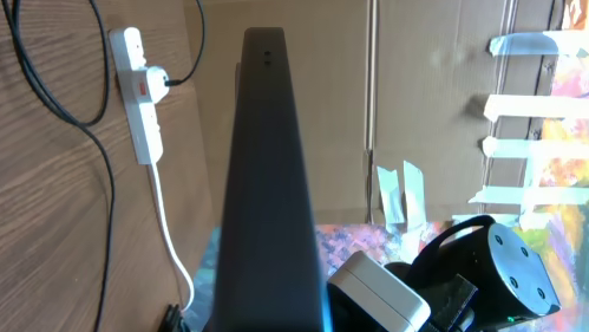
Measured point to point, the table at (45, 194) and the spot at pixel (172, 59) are 0.480 metres apart.
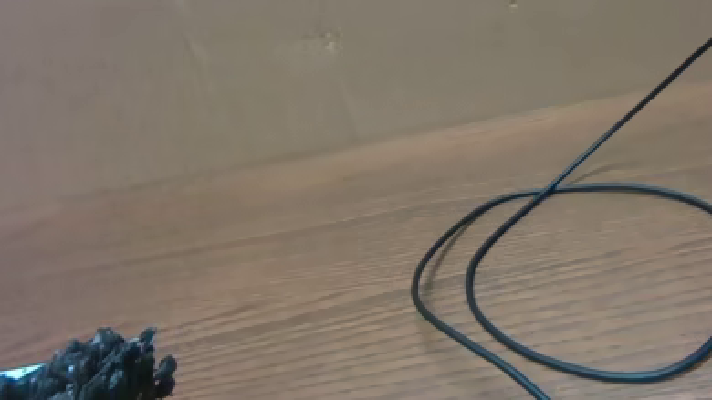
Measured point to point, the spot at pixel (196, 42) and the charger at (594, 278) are 0.475 metres apart.
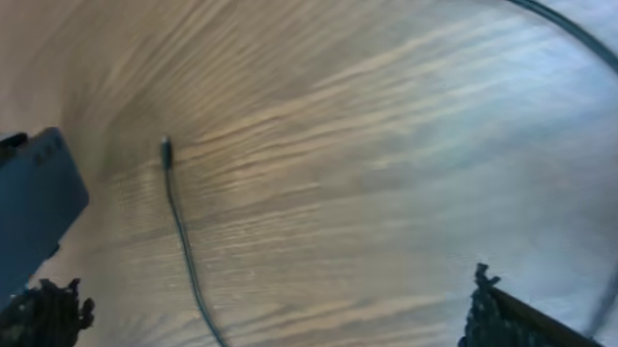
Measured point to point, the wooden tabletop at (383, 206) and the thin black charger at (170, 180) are 0.234 metres apart.
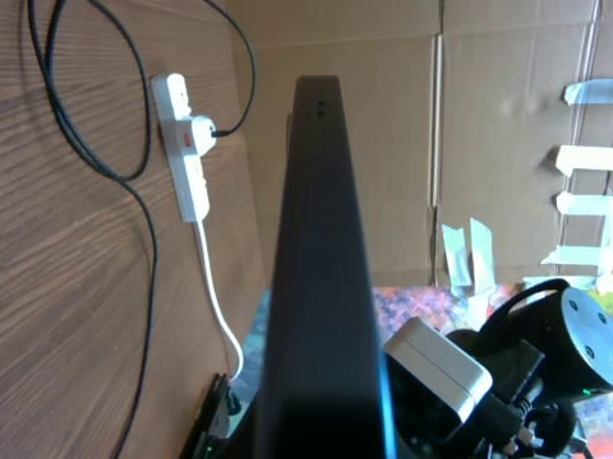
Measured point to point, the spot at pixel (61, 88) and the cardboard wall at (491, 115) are 0.819 metres apart.
